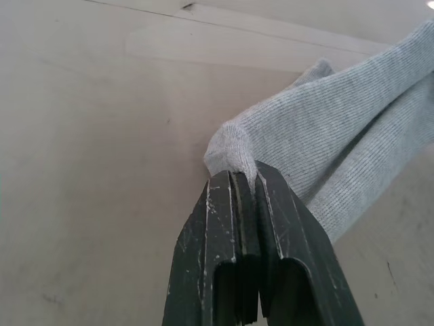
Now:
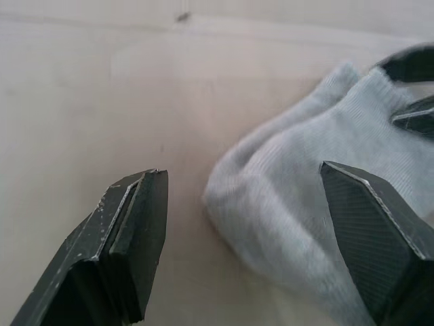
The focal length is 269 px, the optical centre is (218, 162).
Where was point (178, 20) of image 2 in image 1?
[183, 7]
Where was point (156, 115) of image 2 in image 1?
[164, 92]
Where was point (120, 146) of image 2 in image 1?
[134, 115]
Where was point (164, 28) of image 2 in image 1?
[172, 15]
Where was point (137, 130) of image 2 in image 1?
[148, 103]
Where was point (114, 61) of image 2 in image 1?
[128, 41]
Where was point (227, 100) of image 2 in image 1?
[224, 84]
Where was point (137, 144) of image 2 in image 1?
[149, 114]
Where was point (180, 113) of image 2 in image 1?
[184, 91]
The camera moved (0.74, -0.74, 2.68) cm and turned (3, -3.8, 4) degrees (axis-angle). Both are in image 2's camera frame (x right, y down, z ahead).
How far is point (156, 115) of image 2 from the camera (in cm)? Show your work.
In image 1: (164, 92)
Lens distortion: small
Corrected for the turn = (164, 92) rotated by (-3, 3.8, -4) degrees = (179, 111)
Parallax in x = 179 − 156 = 23 px
Pixels from centre = 179 − 218 = -39 px
Depth = (focal length × move right − pixels from centre × move ahead) ÷ parallax = (269 × 0.74 − (-39) × 2.68) ÷ 23 = (199.06 − (-104.52)) ÷ 23 = 303.58 ÷ 23 = 13.2 cm
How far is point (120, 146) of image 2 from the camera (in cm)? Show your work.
In image 1: (134, 115)
Lens distortion: small
Corrected for the turn = (134, 115) rotated by (-3, 3.8, -4) degrees = (151, 135)
Parallax in x = 151 − 120 = 31 px
Pixels from centre = 151 − 218 = -67 px
Depth = (focal length × move right − pixels from centre × move ahead) ÷ parallax = (269 × 0.74 − (-67) × 2.68) ÷ 31 = (199.06 − (-179.56)) ÷ 31 = 378.62 ÷ 31 = 12.2 cm
